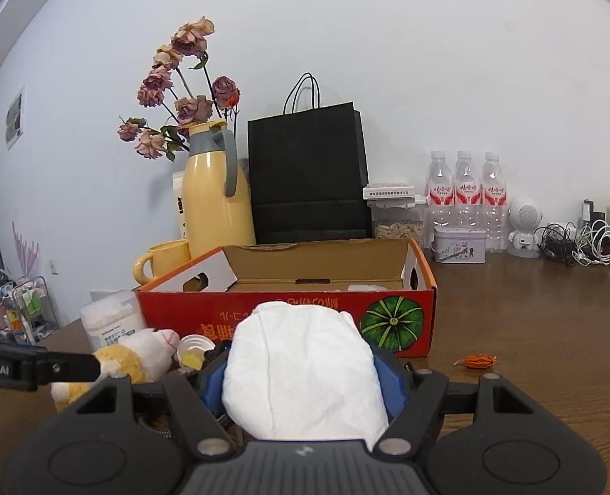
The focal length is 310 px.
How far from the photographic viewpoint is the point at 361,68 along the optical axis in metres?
0.646

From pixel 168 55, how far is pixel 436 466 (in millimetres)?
782

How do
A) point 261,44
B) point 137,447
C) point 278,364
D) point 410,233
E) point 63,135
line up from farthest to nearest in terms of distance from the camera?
1. point 63,135
2. point 261,44
3. point 410,233
4. point 278,364
5. point 137,447

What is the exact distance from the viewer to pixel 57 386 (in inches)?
6.76

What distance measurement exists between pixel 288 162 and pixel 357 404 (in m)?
0.608

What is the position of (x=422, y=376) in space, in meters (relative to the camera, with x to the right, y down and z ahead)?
(0.037, 0.040, 0.087)

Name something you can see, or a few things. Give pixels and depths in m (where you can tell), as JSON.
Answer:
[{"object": "small orange scrap", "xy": [477, 360], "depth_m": 0.232}, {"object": "white wad", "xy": [305, 369], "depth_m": 0.099}, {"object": "red box", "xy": [284, 297]}]

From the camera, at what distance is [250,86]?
74.1cm

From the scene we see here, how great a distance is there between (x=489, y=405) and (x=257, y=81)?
2.771ft

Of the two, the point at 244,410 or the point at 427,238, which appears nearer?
the point at 244,410

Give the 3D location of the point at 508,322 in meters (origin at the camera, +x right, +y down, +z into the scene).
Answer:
(0.246, 0.083, 0.305)

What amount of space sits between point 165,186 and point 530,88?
3.480ft

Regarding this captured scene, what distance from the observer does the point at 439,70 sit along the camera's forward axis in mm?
589

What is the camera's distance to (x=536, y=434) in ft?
0.147

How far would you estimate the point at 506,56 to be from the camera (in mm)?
519

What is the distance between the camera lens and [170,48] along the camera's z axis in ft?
1.795

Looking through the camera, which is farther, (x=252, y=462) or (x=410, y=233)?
(x=410, y=233)

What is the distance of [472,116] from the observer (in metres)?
0.592
